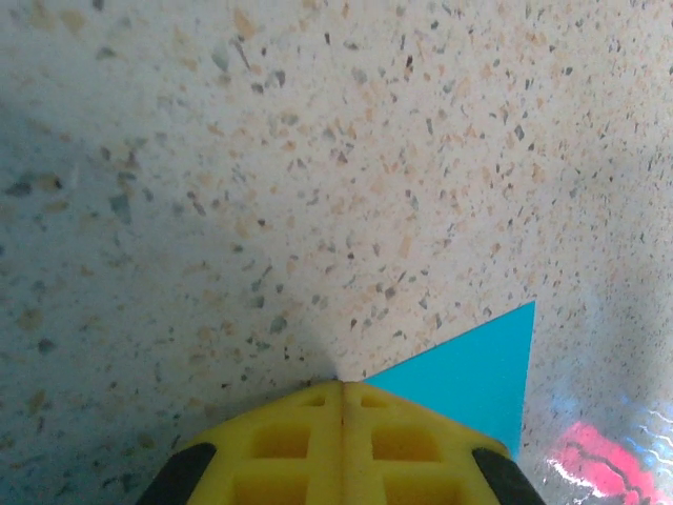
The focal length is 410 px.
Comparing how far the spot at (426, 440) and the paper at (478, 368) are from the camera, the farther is the paper at (478, 368).
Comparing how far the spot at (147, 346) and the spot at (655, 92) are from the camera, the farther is the spot at (655, 92).
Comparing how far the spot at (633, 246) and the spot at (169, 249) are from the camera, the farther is the spot at (633, 246).
